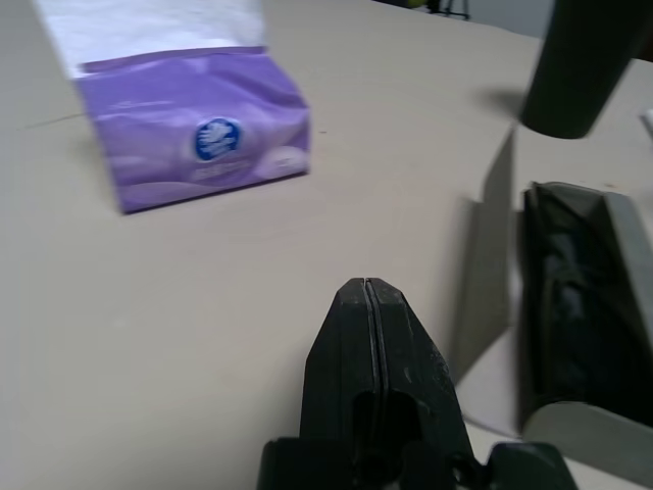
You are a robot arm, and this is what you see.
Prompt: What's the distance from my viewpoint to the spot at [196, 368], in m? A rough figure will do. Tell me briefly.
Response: The camera is separated from the spot at [196, 368] by 0.15 m.

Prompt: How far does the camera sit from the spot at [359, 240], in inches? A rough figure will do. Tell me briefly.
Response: In camera coordinates, the spot at [359, 240] has a depth of 8 in.

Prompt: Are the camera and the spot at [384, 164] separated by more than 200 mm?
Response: yes

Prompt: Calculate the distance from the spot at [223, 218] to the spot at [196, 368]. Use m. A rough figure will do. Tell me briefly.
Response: The Euclidean distance from the spot at [223, 218] to the spot at [196, 368] measures 0.10 m.

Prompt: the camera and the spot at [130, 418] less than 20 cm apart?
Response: yes

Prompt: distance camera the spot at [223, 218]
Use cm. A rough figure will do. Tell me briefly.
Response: The camera sees the spot at [223, 218] at a depth of 22 cm.

